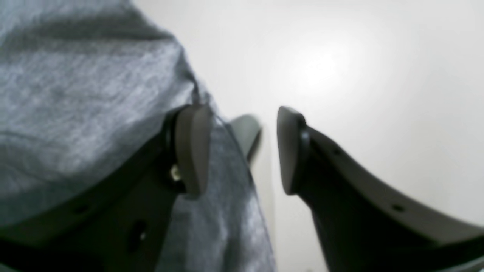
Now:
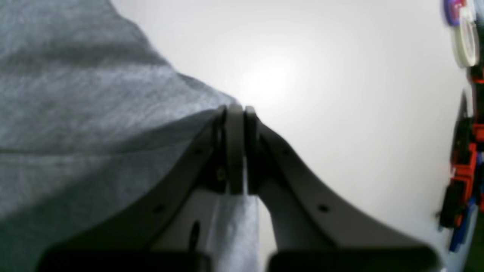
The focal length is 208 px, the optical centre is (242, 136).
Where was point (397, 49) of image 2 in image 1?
out of view
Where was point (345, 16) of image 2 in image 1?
out of view
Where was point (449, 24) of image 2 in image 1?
out of view
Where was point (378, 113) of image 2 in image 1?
out of view
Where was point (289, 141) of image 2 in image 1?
[353, 141]
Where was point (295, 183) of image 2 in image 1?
on the gripper
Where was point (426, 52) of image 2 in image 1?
out of view
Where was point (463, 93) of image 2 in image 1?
out of view
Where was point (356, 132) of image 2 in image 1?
[465, 139]
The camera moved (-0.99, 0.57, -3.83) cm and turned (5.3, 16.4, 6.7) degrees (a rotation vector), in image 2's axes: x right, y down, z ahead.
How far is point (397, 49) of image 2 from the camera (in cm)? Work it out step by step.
Match in image 1: out of view, so can't triangulate
Estimated depth: about 26.7 cm
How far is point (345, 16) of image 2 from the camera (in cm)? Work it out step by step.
Match in image 1: out of view, so can't triangulate
Estimated depth: about 21.0 cm
